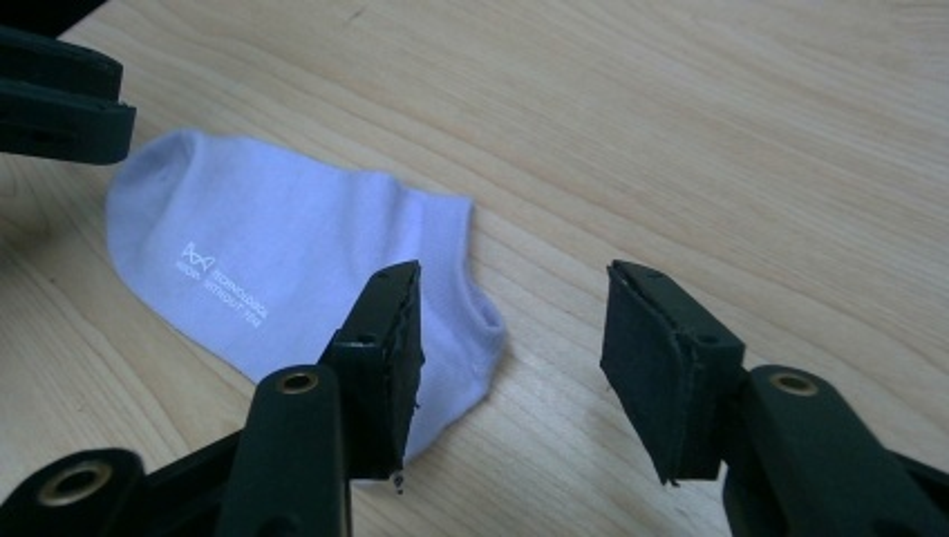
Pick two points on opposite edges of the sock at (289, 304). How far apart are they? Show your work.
Actual size ≈ 8.0 cm
Edge pixels: (252, 379), (356, 171)
Size in the image = √((356 − 252)² + (379 − 171)²) = 233 px
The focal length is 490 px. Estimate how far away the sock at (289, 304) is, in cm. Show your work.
Depth = focal length × actual size / size in the image = 490 × 8.0 / 233 = 16.8 cm
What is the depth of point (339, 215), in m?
0.175
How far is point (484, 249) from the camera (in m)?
0.166
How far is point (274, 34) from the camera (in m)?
0.249
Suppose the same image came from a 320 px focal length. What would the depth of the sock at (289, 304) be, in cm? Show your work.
Depth = focal length × actual size / size in the image = 320 × 8.0 / 233 = 11.0 cm
